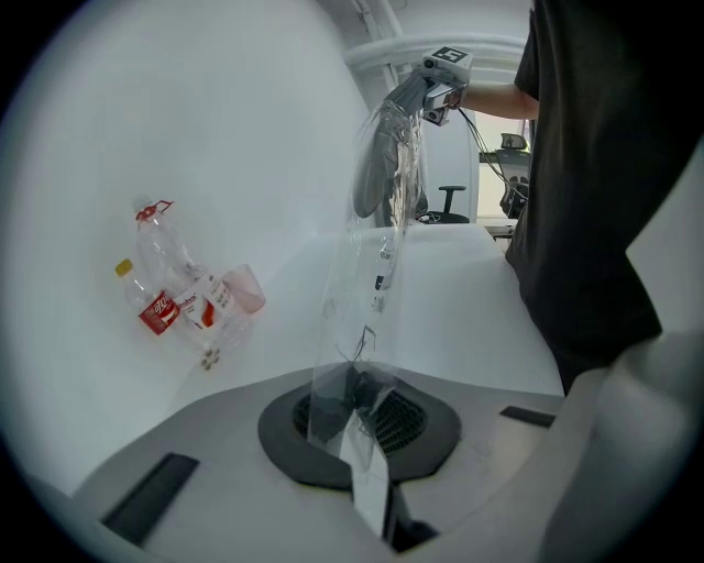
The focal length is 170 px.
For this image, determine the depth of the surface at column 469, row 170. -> The surface at column 469, row 170 sits about 149.1 centimeters away.
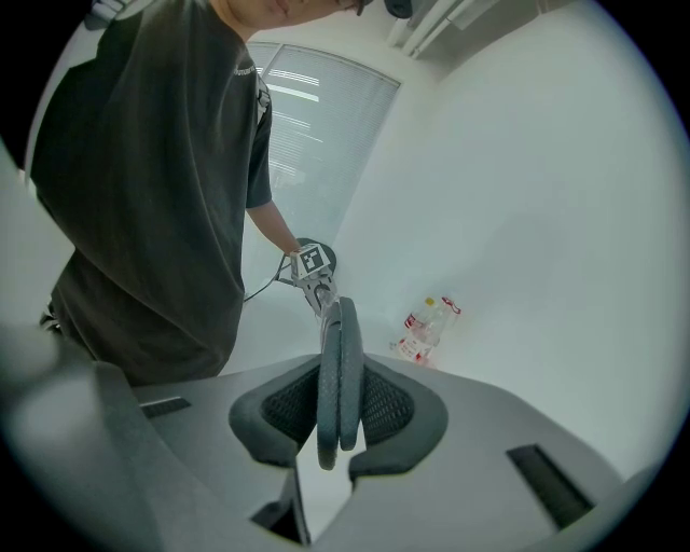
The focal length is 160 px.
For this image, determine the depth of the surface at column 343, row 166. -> The surface at column 343, row 166 sits about 120.5 centimeters away.
